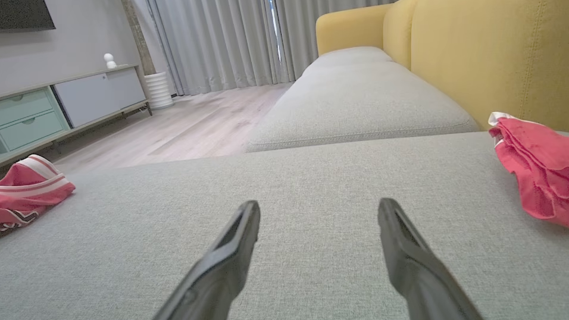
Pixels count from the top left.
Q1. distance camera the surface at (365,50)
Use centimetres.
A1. 221.9 centimetres, roughly.

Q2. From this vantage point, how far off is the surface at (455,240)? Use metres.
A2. Approximately 0.226 metres.

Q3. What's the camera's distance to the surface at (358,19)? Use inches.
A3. I'd say 103.2 inches.

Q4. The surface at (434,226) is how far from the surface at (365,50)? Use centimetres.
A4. That's roughly 221.5 centimetres.

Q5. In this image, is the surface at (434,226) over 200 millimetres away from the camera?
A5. yes

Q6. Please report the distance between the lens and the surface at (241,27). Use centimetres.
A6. Roughly 373.3 centimetres from the viewpoint.

